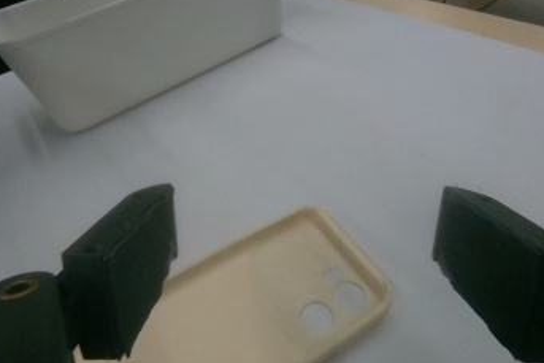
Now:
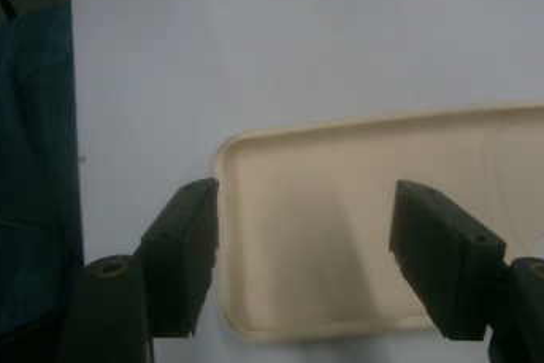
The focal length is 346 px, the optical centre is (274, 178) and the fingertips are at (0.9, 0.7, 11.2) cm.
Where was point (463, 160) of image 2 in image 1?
[238, 280]
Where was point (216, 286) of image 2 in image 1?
out of view
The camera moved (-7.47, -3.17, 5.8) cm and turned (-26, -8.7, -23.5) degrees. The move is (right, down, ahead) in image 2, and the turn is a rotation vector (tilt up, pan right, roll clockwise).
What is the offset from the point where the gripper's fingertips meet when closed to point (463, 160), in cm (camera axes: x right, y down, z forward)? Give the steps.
Match in image 1: (238, 280)
Lens distortion: small
Corrected for the turn = (238, 280) rotated by (26, 8.7, 23.5) degrees = (286, 112)
Shift in x = 286 - 463 = -177 px
Pixels from centre = 286 - 274 = 12 px
Depth = (focal length * move right - pixels from centre * move ahead) / shift = (346 * (-7.47) - 12 * 5.8) / (-177) = (-2584.62 - 69.6) / (-177) = -2654.22 / (-177) = 15.0 cm
Right of the camera = (x - centre x) * depth / focal length = (463 - 274) * 15.0 / 346 = 8.2 cm
Down from the camera = (y - centre y) * depth / focal length = (160 - 178) * 15.0 / 346 = -0.8 cm
From the fingertips = (right, down, depth) - fingertips = (8.2, -0.8, 15.0) - (0.9, 0.7, 11.2) = (7.3, -1.5, 3.8) cm
Would the fingertips close on that exact spot? no
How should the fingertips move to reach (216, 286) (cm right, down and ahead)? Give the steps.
Match in image 1: out of view, so can't triangulate
Depth by eye ~ 13.7 cm
Right of the camera = (x - centre x) * depth / focal length = (216 - 274) * 13.7 / 346 = -2.3 cm
Down from the camera = (y - centre y) * depth / focal length = (286 - 178) * 13.7 / 346 = 4.3 cm
From the fingertips = (right, down, depth) - fingertips = (-2.3, 4.3, 13.7) - (0.9, 0.7, 11.2) = (-3.2, 3.6, 2.5) cm
Would the fingertips close on that exact spot? no
